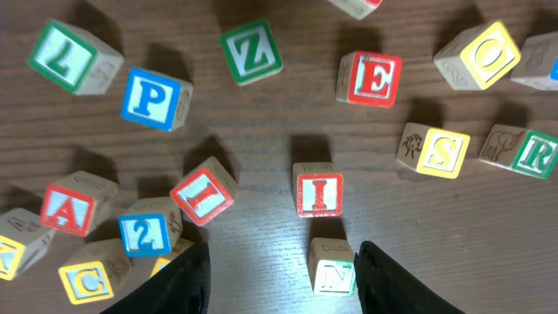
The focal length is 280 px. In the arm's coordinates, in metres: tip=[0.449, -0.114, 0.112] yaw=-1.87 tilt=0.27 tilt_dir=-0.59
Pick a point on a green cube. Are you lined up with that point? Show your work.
Green cube: at (255, 61)
Spot straight below the gripper: (267, 170)
Gap right in the image ≈ -0.008 m
Gap up in the image ≈ 0.074 m
Image right, in the arm's axes = (cos(yaw), sin(yaw)) = (cos(-1.87), sin(-1.87)) = (-0.295, -0.956)
Image up, in the arm's axes = (-sin(yaw), cos(yaw)) = (0.956, -0.295)
Move = gap right * image right + gap up * image up = -0.008 * (-0.295, -0.956) + 0.074 * (0.956, -0.295) = (0.073, -0.014) m
New position = tip + move = (0.449, -0.114) + (0.073, -0.014) = (0.522, -0.128) m
Length of the move = sqrt(0.073^2 + (-0.014)^2) = 0.074 m
Lined up (within 0.02 m)? 0.074 >= 0.02, so no
